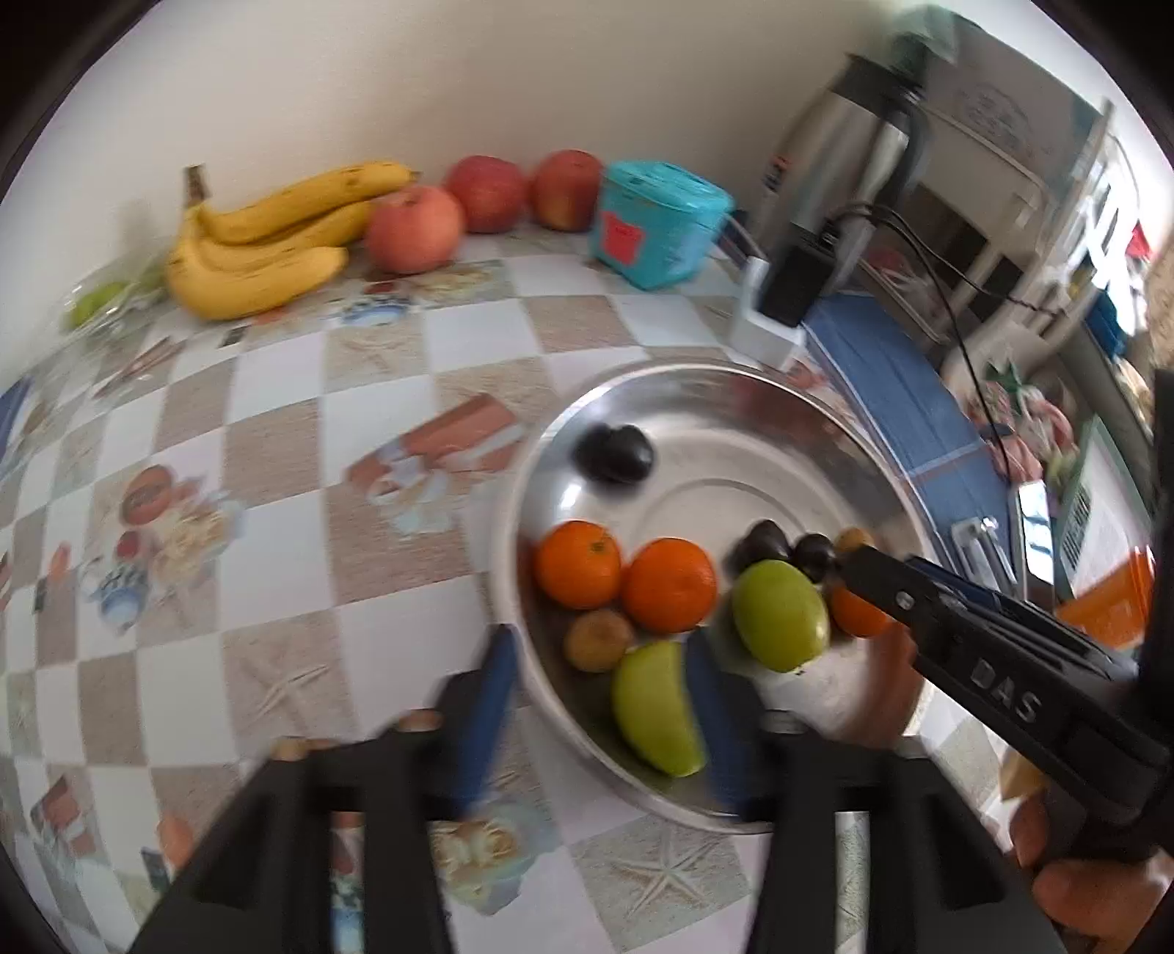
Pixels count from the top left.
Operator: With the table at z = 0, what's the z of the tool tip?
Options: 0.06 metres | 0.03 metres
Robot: 0.06 metres
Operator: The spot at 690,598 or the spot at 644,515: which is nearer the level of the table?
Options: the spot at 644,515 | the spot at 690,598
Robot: the spot at 644,515
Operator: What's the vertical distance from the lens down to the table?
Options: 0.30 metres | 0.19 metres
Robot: 0.19 metres
